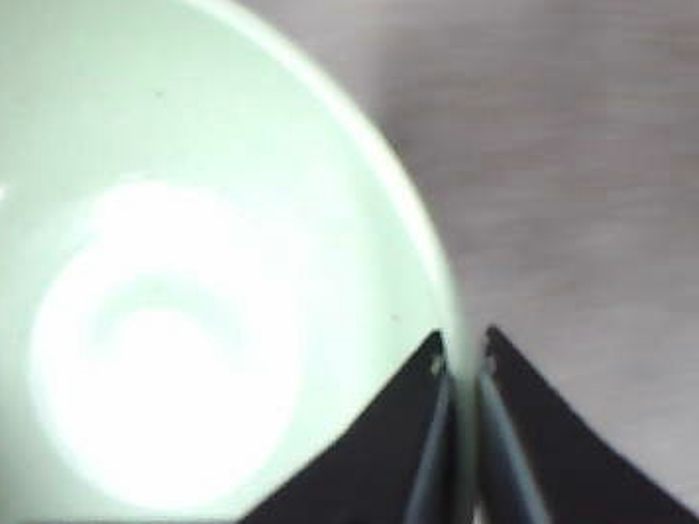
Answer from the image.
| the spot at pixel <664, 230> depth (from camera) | 248 millimetres |
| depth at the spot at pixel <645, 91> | 255 millimetres |
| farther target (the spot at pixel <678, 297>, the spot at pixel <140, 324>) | the spot at pixel <678, 297> |
